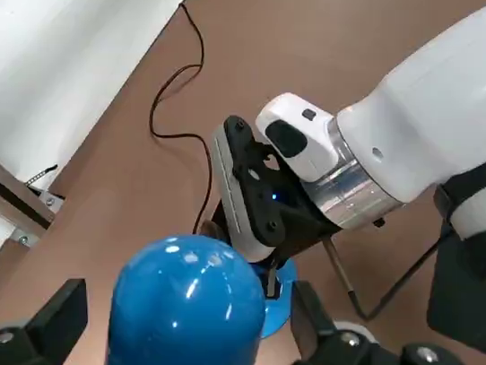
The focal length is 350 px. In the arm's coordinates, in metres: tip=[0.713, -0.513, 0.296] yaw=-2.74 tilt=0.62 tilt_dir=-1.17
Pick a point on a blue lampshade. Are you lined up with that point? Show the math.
Blue lampshade: at (185, 310)
Spot straight below the gripper: (191, 285)
Offset right in the picture ≈ 0.000 m
Offset up in the picture ≈ -0.015 m
Picture right, in the arm's axes = (cos(yaw), sin(yaw)) = (cos(-2.74), sin(-2.74)) = (-0.920, -0.391)
Picture up, in the arm's axes = (-sin(yaw), cos(yaw)) = (0.391, -0.920)
Move = offset right * picture right + offset up * picture up = 0.000 * (-0.920, -0.391) + (-0.015) * (0.391, -0.920) = (-0.006, 0.014) m
Goal = tip + move = (0.713, -0.513) + (-0.006, 0.014) = (0.707, -0.499) m
Length of the move = sqrt((-0.006)^2 + 0.014^2) = 0.015 m
Lined up (within 0.02 m)? 0.015 < 0.02, so yes
